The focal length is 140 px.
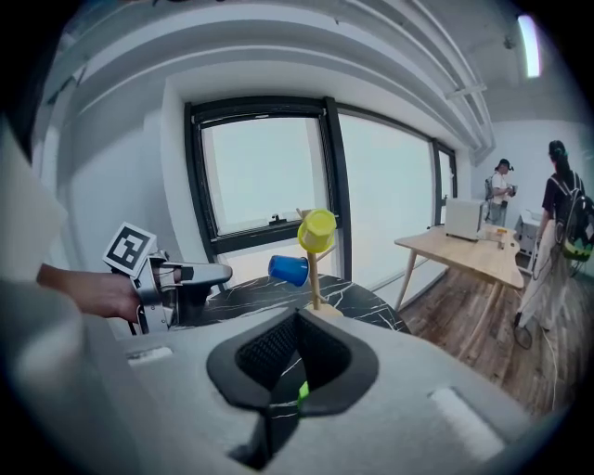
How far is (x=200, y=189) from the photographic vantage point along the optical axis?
66.9 cm

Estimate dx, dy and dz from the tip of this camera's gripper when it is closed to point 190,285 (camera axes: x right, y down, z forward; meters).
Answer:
(-0.157, 0.018, 0.068)

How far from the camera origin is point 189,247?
549 millimetres

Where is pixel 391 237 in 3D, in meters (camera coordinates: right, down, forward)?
(0.947, -0.011, 1.295)

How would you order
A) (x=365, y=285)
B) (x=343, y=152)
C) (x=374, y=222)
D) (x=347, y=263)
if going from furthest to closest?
(x=365, y=285), (x=374, y=222), (x=347, y=263), (x=343, y=152)

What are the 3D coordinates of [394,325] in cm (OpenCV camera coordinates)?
(27.9, 25.5, 32.3)

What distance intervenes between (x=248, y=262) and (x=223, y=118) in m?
0.922

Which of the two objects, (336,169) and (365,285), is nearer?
(336,169)

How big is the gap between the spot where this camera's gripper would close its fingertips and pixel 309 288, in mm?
502

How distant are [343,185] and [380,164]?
0.562 meters

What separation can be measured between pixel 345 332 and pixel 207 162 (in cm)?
101.5

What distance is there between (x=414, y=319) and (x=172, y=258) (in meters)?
1.816

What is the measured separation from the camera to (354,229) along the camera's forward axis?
1.110 meters

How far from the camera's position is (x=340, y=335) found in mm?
68

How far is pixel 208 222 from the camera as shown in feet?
2.367

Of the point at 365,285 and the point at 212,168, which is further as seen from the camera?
the point at 365,285

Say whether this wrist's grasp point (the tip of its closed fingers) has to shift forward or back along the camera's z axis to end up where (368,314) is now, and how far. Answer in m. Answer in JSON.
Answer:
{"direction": "forward", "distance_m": 0.285}

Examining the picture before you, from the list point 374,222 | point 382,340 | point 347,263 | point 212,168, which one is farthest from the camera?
point 374,222

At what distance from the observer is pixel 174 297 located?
175 millimetres

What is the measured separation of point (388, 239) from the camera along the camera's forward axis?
129.0cm

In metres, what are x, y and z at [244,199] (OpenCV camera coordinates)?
(-0.351, -0.245, 0.843)

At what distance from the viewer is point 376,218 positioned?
3.847 feet

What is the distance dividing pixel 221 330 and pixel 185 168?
87.0 centimetres

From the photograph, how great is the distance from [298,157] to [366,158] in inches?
23.45

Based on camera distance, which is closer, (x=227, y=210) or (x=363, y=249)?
(x=227, y=210)

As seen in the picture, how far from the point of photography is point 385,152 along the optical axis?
1.072 metres

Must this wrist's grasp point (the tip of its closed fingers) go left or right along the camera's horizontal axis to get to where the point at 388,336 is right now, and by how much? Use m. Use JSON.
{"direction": "right", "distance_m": 0.056}
